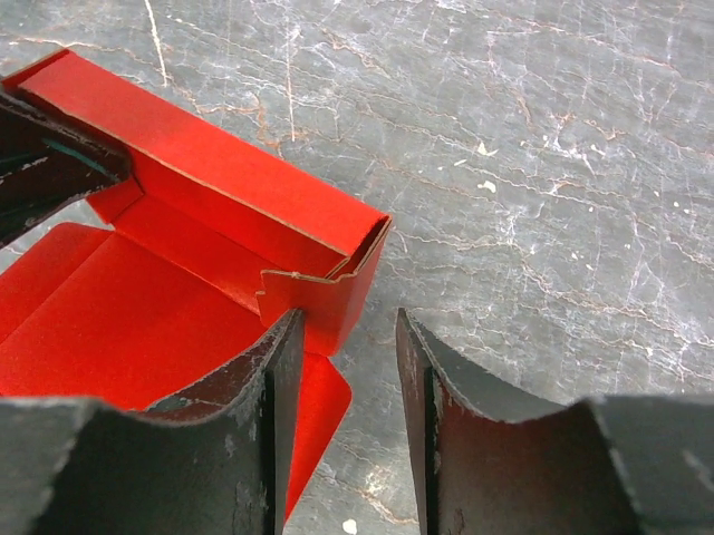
The surface at (38, 341) to the surface at (211, 229), how far (m)? Answer: Looks like 0.083 m.
Find the distance between the surface at (472, 87) and the surface at (359, 255). [m] Answer: I get 0.200 m.
I want to know how far the surface at (645, 268) is from the camera. [m] Answer: I'd estimate 0.256 m.
How far away does the surface at (75, 122) sit from the point where this was shot (m)? Answer: 0.141 m from the camera.
